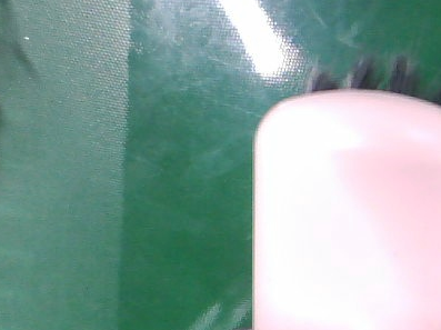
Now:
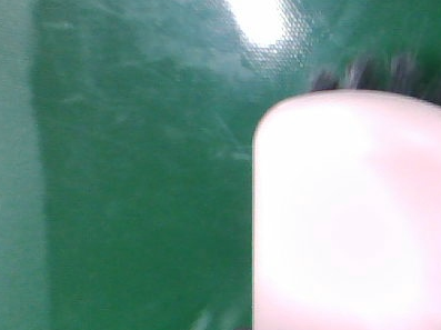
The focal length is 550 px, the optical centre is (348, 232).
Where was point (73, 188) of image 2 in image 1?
[153, 40]
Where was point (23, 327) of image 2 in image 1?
[96, 181]
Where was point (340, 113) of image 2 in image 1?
moved
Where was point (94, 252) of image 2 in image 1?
[166, 103]
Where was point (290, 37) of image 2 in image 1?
out of view
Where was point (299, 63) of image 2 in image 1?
out of view
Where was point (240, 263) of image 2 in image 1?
hidden
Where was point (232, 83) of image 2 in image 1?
out of view
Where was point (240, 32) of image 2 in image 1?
out of view
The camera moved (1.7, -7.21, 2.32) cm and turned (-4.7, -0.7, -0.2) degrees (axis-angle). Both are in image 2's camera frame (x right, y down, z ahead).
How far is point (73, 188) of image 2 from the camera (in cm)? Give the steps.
Same point in image 1: (153, 40)
Lens distortion: small
Without the rotation = (153, 40) rotated by (4.7, 0.7, 0.2) degrees = (155, -12)
Parallax in y = -12 - 188 = -200 px
Pixels from centre = -12 - 232 = -244 px
Depth = (focal length × move down - pixels from centre × move ahead) / parallax = (550 × (-7.21) - (-244) × 2.32) / (-200) = (-3965.5 - (-566.08)) / (-200) = -3399.42 / (-200) = 17.0 cm
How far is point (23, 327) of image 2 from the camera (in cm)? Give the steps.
Same point in image 1: (96, 181)
Lens distortion: too large to triangulate
Depth by eye ≈ 19.6 cm
